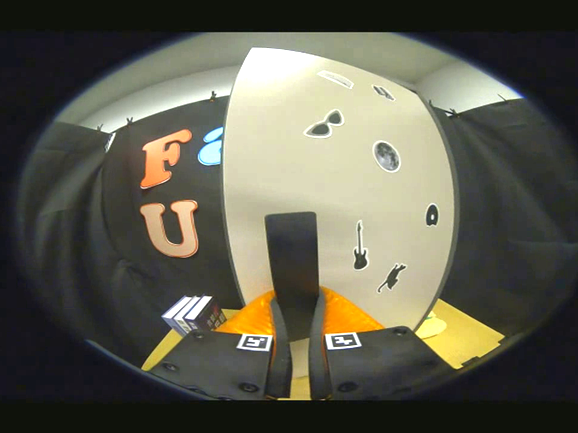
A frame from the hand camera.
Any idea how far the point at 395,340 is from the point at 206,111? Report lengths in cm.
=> 105.9 centimetres
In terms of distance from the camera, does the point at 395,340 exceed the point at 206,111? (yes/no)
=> no
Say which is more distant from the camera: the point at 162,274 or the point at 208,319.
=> the point at 162,274
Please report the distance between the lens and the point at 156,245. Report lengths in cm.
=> 73.3 centimetres
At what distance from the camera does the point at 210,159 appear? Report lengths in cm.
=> 74.1 centimetres
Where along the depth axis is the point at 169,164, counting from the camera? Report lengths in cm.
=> 73.8 centimetres
